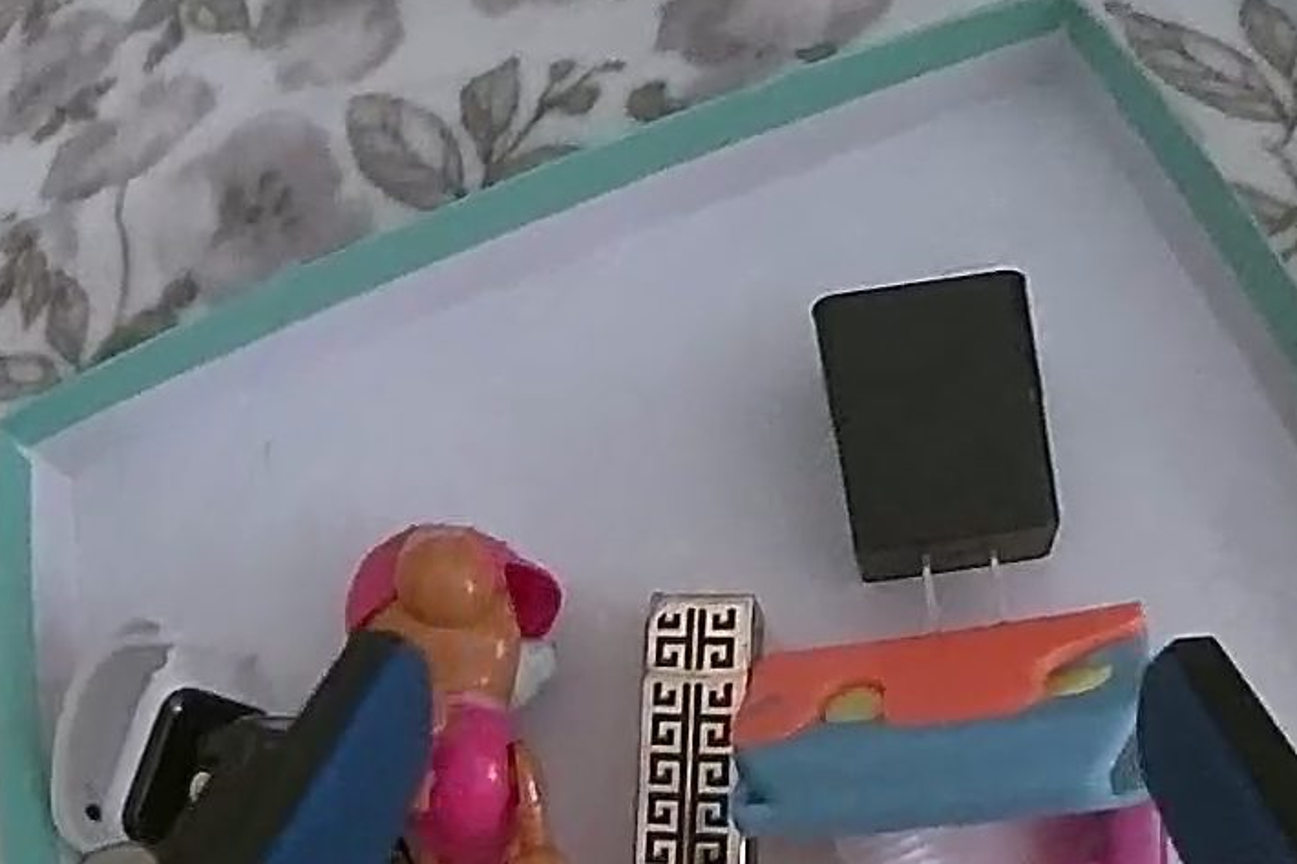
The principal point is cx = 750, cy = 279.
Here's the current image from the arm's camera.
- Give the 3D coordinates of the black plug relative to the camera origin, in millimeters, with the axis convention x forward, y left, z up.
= (203, -30, -15)
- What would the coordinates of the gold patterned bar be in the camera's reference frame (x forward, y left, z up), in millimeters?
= (186, 13, -81)
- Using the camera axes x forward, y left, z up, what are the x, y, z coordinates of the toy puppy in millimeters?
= (178, 51, -66)
